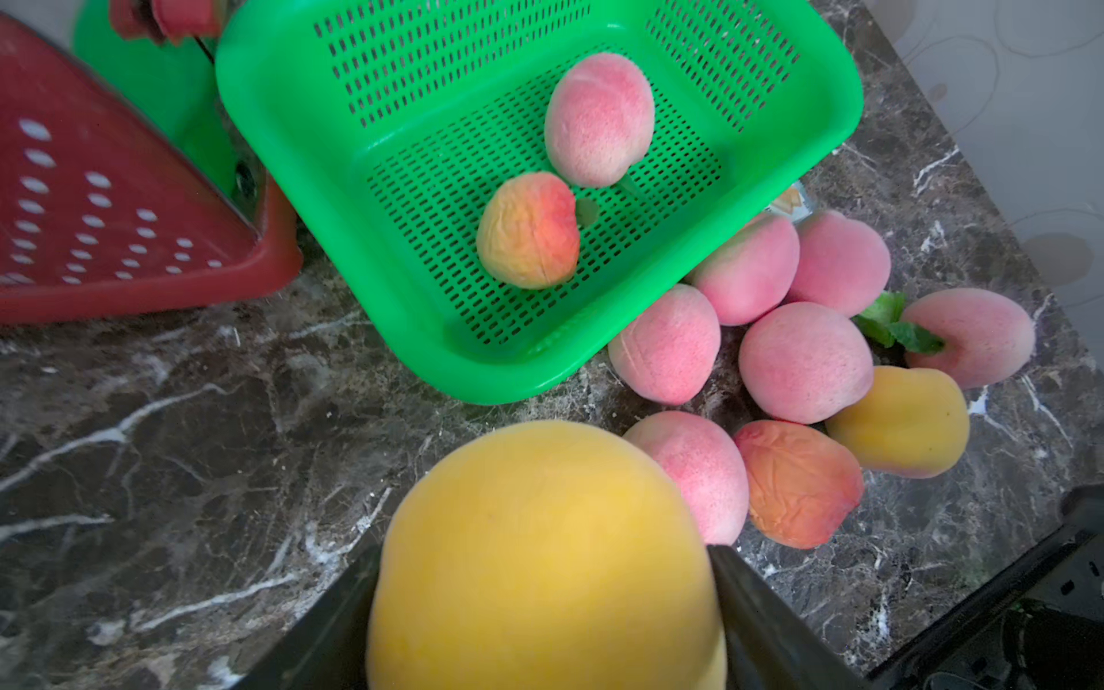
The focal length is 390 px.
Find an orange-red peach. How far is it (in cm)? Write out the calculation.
Pixel: (526, 240)
Edge pixels: (476, 239), (577, 225)
Size in the image = sqrt((577 - 476)^2 + (239 - 225)^2) = 102 px
Actual size ≈ 6.8 cm
Distance from the camera = focal length * actual size / size in the image = 390 * 6.8 / 102 = 26.0 cm
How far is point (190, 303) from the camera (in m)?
0.24
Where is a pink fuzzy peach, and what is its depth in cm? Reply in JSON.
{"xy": [684, 441], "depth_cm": 22.4}
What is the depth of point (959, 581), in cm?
30.6
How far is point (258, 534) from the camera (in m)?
0.24
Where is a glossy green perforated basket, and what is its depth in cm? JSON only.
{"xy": [385, 102], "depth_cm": 29.1}
